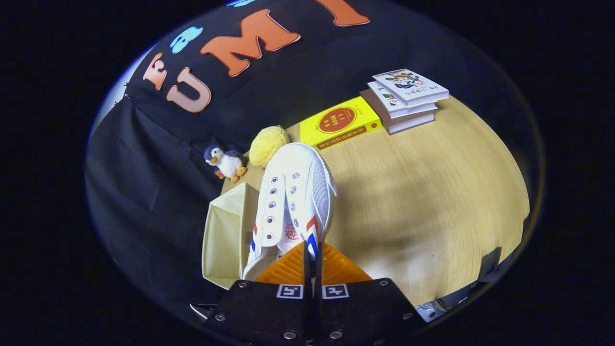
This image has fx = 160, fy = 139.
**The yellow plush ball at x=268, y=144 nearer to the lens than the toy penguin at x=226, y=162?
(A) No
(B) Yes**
(B) Yes

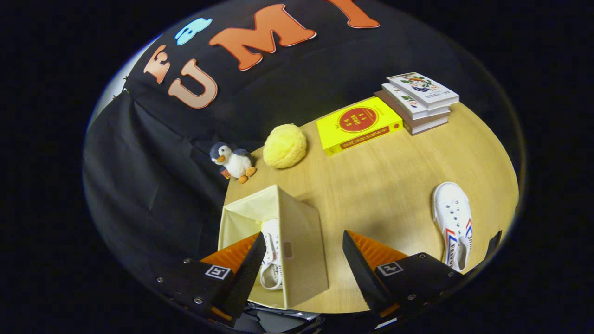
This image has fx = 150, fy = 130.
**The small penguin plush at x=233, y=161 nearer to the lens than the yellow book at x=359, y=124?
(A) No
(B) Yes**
(A) No

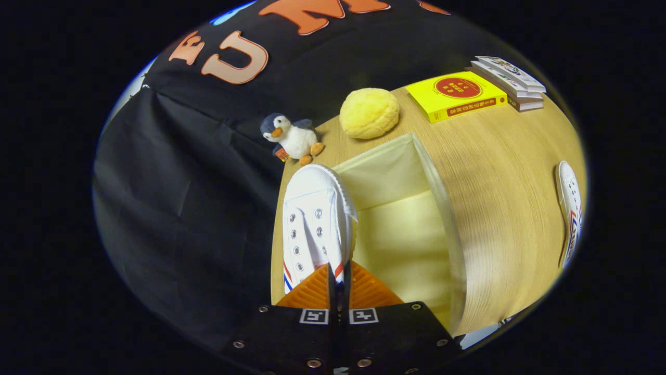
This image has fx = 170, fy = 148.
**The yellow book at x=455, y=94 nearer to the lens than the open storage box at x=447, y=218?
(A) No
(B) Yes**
(A) No

